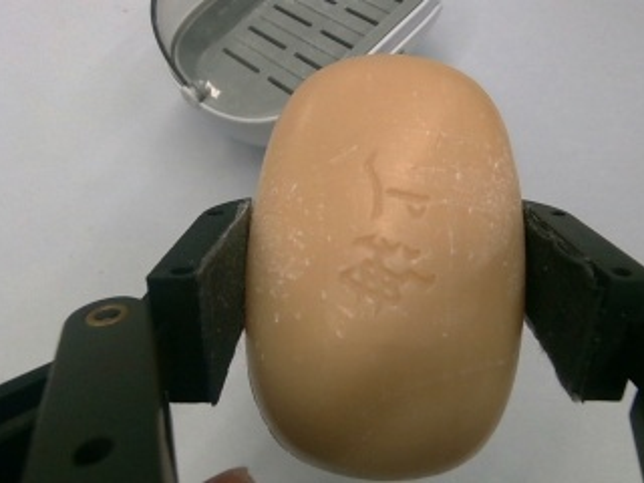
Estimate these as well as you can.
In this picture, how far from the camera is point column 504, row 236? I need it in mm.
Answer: about 87mm
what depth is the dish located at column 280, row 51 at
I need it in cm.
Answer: about 19.4cm
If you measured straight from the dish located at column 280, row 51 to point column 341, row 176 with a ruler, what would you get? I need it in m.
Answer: about 0.130m
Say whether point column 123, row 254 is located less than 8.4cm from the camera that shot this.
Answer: no
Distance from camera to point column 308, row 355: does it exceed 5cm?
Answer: yes
